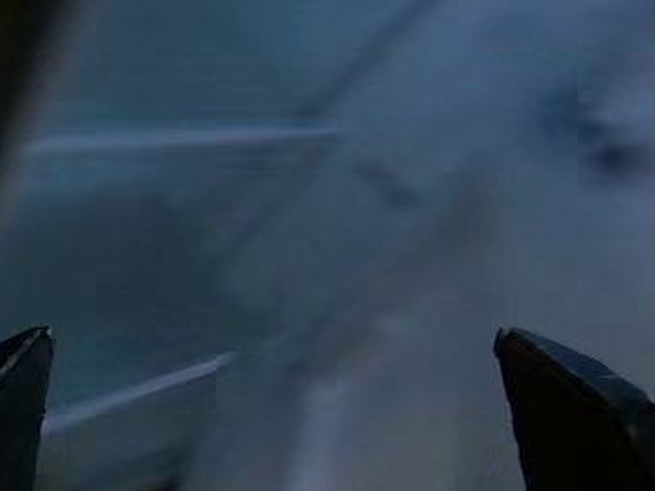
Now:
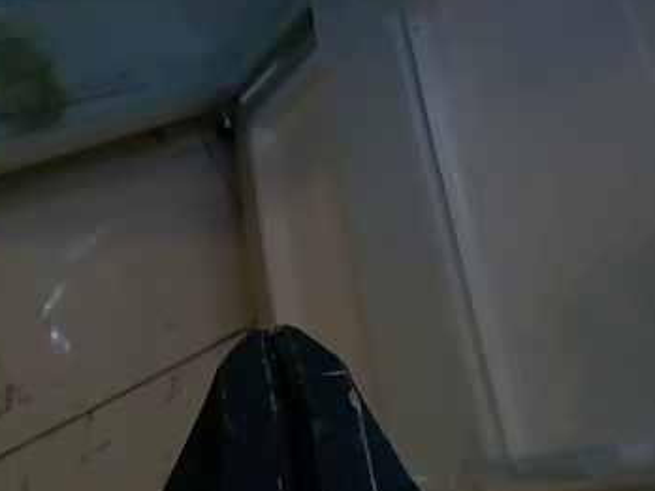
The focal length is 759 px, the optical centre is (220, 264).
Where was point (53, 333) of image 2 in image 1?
out of view
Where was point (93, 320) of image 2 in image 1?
out of view
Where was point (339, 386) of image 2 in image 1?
on the gripper
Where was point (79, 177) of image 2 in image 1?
out of view
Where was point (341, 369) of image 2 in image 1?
on the gripper
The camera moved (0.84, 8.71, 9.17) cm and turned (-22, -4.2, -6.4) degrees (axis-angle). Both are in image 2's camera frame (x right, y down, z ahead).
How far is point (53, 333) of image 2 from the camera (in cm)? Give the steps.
In image 1: out of view, so can't triangulate
Depth by eye ≈ 79.6 cm
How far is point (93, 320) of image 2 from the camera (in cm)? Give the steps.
In image 1: out of view, so can't triangulate
Depth by eye ≈ 81.9 cm
